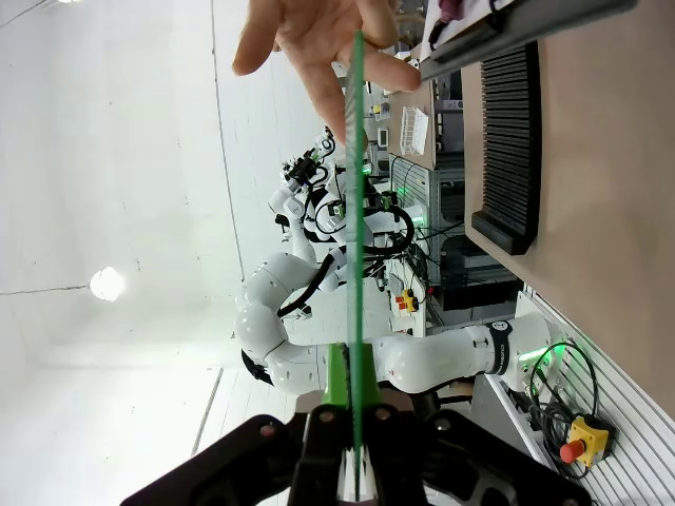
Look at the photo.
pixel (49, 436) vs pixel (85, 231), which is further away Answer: Pixel (85, 231).
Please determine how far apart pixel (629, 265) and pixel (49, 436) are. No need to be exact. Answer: 4.5 m.
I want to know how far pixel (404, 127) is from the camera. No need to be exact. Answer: 1.9 m.
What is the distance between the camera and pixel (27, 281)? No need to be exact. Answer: 4.4 m.
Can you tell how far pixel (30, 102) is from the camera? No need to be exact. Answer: 3.7 m.
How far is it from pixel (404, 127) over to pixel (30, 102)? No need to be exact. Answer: 5.2 m.
